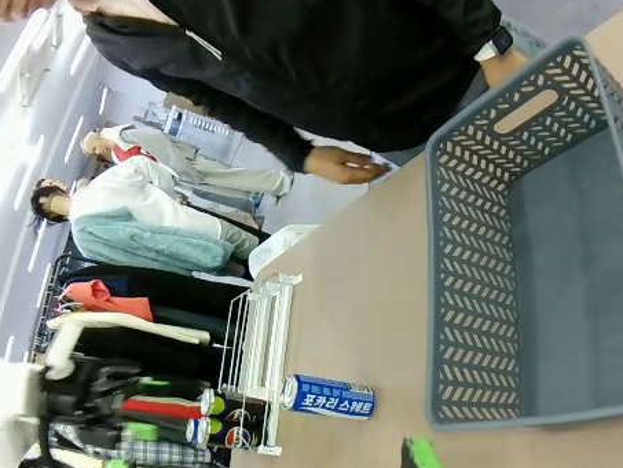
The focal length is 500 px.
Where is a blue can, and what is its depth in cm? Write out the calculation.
Pixel: (330, 397)
Edges: (327, 414), (332, 379)
Size in pixels = √((332 - 327)² + (414 - 379)²) = 35 px
Actual size ≈ 5.3 cm
Distance from the camera = focal length · actual size / size in pixels = 500 · 5.3 / 35 = 75.7 cm
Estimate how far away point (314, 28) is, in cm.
57.7
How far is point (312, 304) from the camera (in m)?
1.01
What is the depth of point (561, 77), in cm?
38.7
